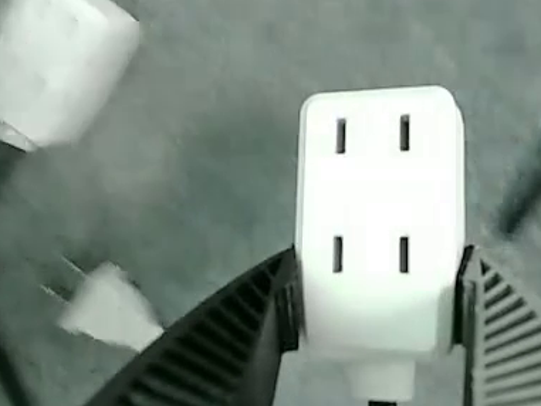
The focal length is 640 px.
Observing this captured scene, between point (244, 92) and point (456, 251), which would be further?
point (244, 92)

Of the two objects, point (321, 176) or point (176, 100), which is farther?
point (176, 100)

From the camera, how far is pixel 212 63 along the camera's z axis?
0.672ft

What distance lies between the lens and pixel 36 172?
0.231 meters

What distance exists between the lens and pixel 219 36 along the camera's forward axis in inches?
7.99

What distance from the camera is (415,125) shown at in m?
0.121

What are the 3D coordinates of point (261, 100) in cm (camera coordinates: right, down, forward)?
(-0.3, -3.2, 20.1)

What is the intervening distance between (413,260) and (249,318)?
0.107 ft

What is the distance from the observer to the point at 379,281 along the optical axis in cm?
12.1

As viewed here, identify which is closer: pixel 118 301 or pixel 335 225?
pixel 335 225

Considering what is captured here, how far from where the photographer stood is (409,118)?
121mm

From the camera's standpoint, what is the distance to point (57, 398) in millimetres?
241

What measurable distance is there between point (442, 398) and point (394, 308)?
91mm

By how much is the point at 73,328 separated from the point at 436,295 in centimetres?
14.4

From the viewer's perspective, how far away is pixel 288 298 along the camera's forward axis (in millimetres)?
120

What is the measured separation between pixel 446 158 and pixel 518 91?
72mm

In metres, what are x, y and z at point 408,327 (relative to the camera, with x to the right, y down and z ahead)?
(0.026, 0.023, 0.119)

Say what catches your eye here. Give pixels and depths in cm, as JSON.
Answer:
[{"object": "white outlet socket block", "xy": [379, 196], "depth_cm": 12.2}, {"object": "loose white two-prong plug", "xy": [104, 310], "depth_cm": 21.3}]
